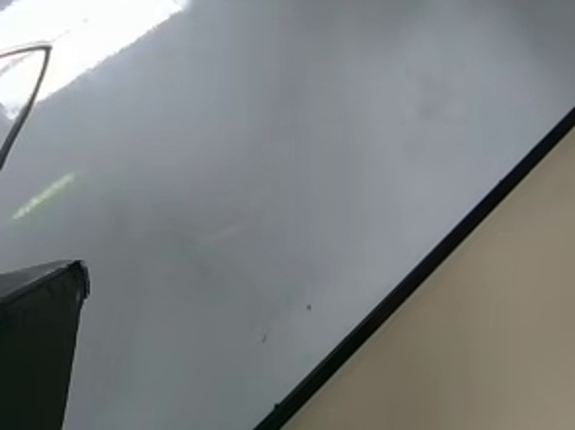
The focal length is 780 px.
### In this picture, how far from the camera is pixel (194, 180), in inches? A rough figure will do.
7

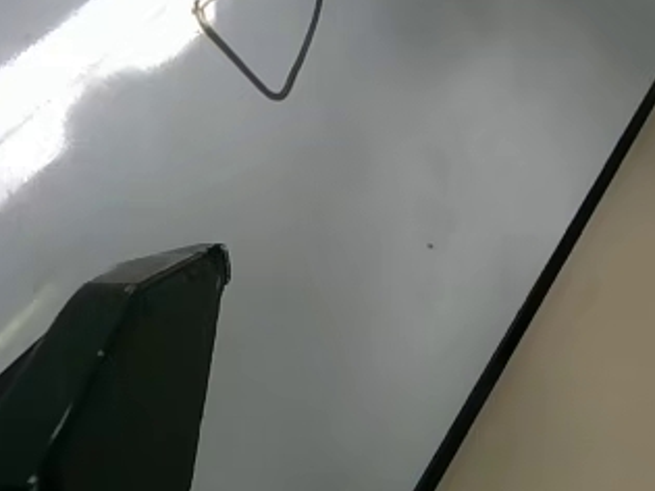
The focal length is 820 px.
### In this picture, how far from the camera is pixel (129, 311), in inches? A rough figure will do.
3

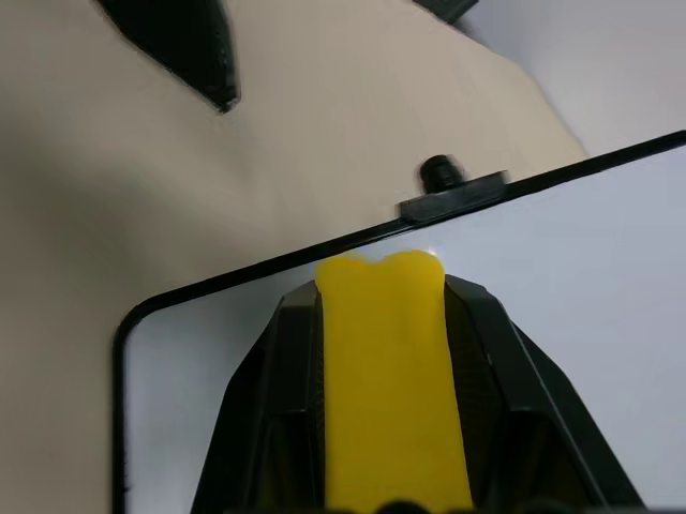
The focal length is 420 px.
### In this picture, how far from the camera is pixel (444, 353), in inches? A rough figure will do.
3

